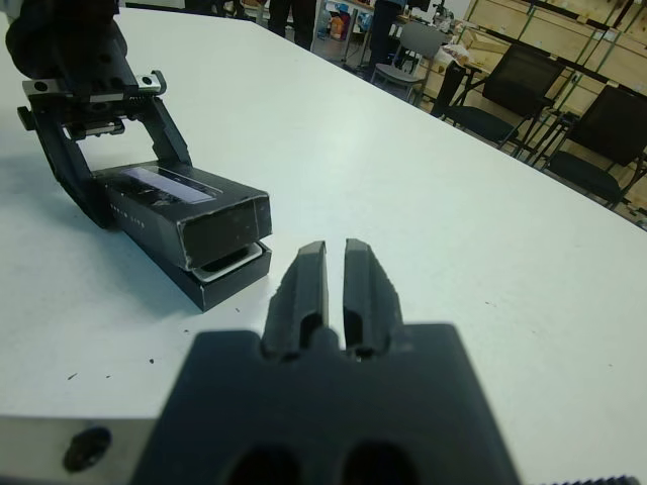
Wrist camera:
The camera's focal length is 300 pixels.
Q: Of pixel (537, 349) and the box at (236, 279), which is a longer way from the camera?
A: Pixel (537, 349).
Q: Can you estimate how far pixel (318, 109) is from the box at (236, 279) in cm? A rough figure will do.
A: 37 cm.
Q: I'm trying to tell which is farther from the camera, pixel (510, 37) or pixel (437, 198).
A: Pixel (510, 37).
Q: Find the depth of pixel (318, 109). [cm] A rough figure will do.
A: 45 cm.
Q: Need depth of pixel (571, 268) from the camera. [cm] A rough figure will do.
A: 31 cm.
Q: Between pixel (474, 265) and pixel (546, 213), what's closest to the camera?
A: Pixel (474, 265).
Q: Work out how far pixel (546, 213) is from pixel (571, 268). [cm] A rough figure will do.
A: 11 cm.
